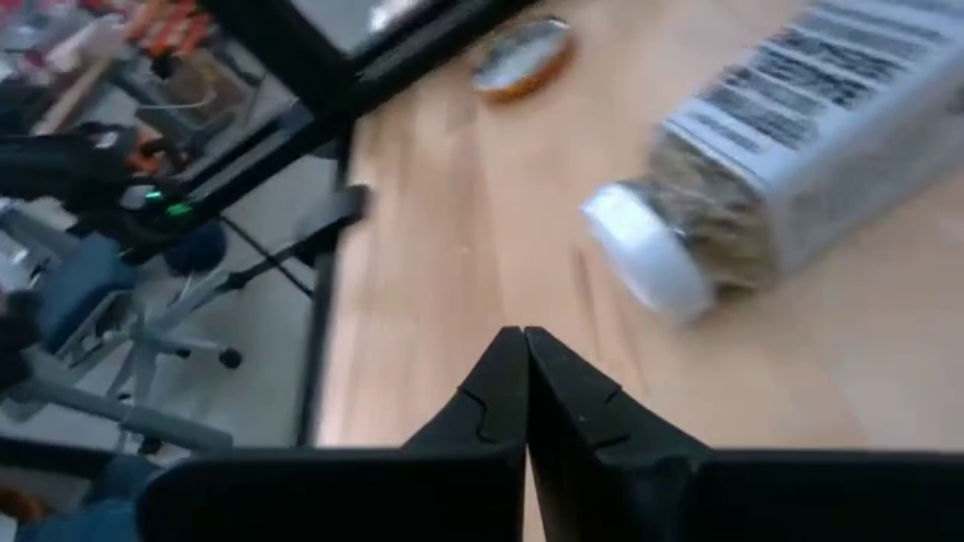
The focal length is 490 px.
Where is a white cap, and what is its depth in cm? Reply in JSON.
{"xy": [665, 277], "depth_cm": 12.9}
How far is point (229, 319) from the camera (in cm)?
189.2
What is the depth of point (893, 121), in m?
0.113
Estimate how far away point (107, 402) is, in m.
0.628
